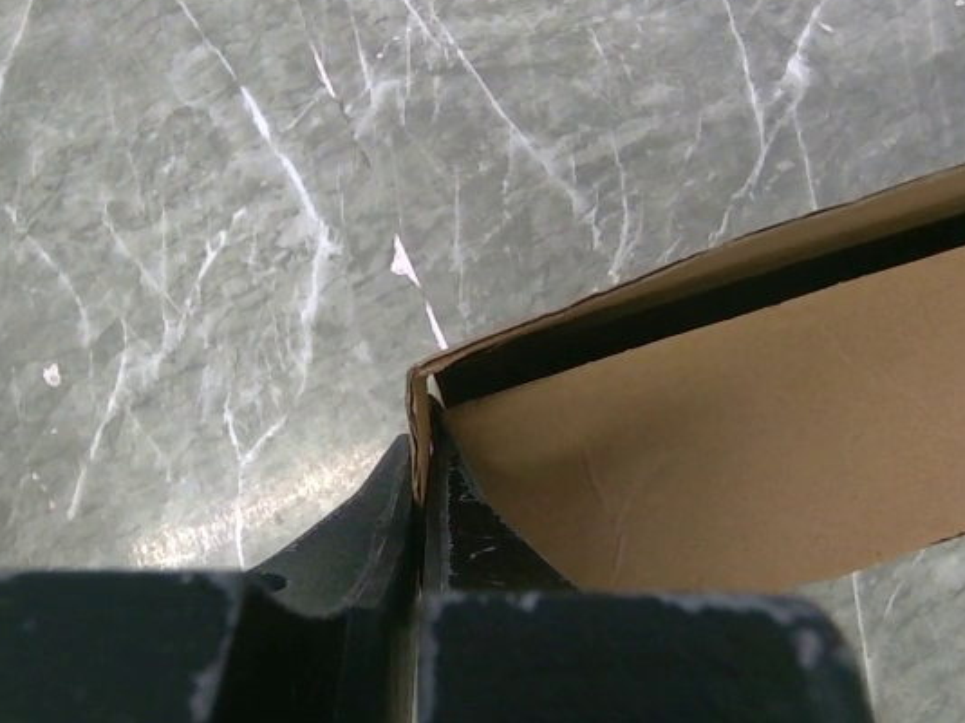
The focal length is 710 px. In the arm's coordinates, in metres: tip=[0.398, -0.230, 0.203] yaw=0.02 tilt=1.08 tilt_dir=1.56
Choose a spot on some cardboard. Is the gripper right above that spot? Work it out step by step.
Cardboard: at (797, 407)
Going straight down, the gripper lands at: (432, 482)
Error right in the image ≈ 0.083 m
Error up in the image ≈ 0.012 m
Image right, in the arm's axes = (cos(yaw), sin(yaw)) = (cos(0.02), sin(0.02)) = (1.000, 0.020)
Image up, in the arm's axes = (-sin(yaw), cos(yaw)) = (-0.020, 1.000)
Move = error right · image right + error up · image up = 0.083 · (1.000, 0.020) + 0.012 · (-0.020, 1.000) = (0.083, 0.014) m
New position = tip + move = (0.398, -0.230) + (0.083, 0.014) = (0.481, -0.216) m
Distance to move = √(0.083² + 0.014²) = 0.084 m
Lined up (within 0.02 m)? 0.084 ≥ 0.02, so no
